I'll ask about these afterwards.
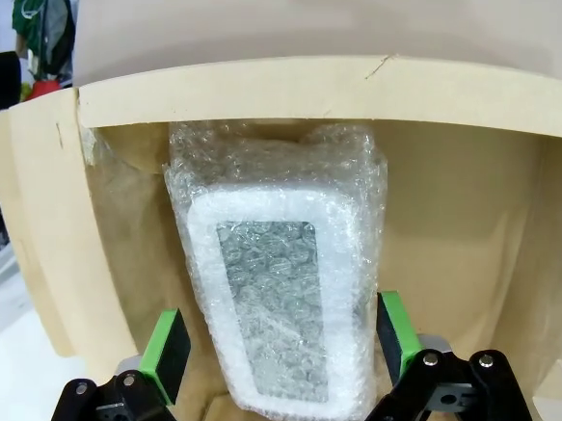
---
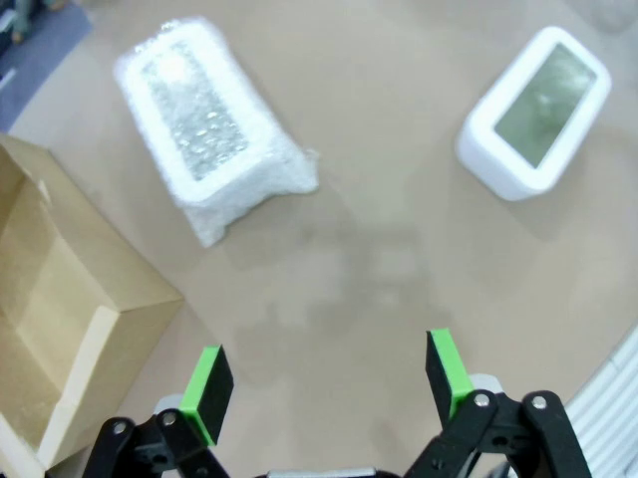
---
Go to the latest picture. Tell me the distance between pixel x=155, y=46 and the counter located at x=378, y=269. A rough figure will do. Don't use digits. Two hundred thirty-six millimetres.
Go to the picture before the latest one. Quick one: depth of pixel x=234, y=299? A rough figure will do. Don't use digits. One hundred fifty-one millimetres.
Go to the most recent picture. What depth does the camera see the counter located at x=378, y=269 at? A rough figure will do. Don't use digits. Two hundred fifty-four millimetres.
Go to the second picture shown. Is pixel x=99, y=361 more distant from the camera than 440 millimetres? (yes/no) No.
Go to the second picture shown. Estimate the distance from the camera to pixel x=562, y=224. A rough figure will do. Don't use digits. Two hundred thirty-nine millimetres.
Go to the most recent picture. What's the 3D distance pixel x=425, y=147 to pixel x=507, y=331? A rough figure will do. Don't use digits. One hundred fifty millimetres.
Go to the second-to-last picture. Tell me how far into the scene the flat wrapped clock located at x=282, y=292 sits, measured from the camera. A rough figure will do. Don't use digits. One hundred forty-four millimetres.
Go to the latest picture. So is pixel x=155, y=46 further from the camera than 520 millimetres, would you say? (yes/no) No.
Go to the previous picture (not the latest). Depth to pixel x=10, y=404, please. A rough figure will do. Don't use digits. Nine hundred seventeen millimetres.
